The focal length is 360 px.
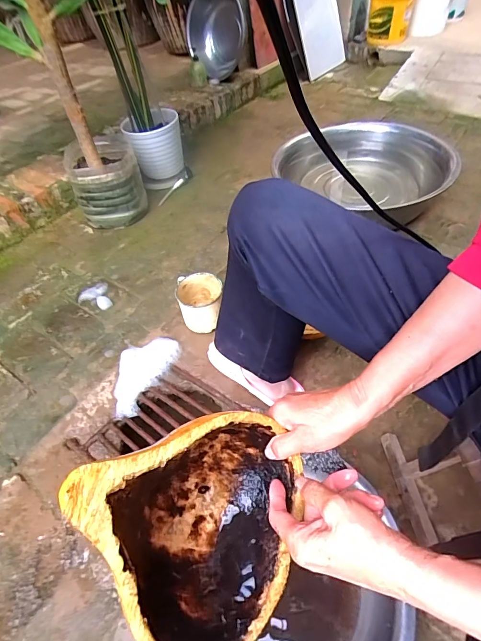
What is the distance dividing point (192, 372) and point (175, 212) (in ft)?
2.11

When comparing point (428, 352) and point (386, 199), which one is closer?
point (428, 352)

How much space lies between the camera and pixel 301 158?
1182mm

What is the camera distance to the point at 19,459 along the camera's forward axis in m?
0.72

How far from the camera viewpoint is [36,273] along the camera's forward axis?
107.3cm

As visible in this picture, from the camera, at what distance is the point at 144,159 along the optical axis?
1.25 metres

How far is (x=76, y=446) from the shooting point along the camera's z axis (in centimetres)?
72.6

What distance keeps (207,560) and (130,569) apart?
0.477ft

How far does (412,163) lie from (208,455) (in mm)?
1095

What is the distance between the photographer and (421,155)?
3.567 ft

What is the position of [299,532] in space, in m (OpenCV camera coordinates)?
(0.052, 0.187, 0.314)

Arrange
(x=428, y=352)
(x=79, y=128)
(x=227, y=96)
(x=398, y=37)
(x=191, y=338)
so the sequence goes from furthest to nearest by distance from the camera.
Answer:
1. (x=398, y=37)
2. (x=227, y=96)
3. (x=79, y=128)
4. (x=191, y=338)
5. (x=428, y=352)

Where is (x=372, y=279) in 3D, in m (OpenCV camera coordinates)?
(0.148, -0.046, 0.400)

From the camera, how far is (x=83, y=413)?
2.538 feet

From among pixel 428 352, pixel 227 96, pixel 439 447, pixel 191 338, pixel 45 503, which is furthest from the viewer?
pixel 227 96

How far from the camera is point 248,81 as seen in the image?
1.75 metres

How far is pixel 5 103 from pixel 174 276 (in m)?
1.56

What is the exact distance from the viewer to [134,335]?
2.951 ft

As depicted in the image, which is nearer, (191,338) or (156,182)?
(191,338)

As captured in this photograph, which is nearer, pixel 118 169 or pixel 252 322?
pixel 252 322

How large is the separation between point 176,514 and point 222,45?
2.08 meters

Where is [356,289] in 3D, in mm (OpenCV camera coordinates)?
(131, -35, 404)

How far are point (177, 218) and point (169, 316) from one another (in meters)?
0.43
